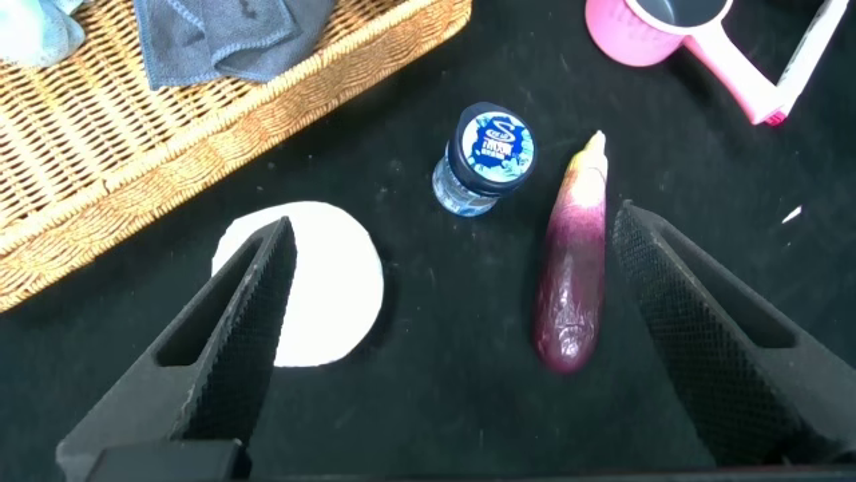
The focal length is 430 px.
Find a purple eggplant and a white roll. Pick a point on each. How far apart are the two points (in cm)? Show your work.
Purple eggplant: pixel (573, 268), depth ≈ 26.9 cm
White roll: pixel (328, 280), depth ≈ 26.9 cm
Offset in the image plane ≈ 15.2 cm
Depth offset = 26.9 - 26.9 = 0.0 cm
Straight-line distance = sqrt(offset in the image plane^2 + depth offset^2) = sqrt(15.2^2 + 0.0^2) = 15.2 cm
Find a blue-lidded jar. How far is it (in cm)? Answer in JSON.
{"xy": [487, 158], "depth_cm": 22.8}
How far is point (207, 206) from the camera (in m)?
0.29
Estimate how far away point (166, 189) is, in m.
0.26
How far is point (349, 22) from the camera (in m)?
0.30
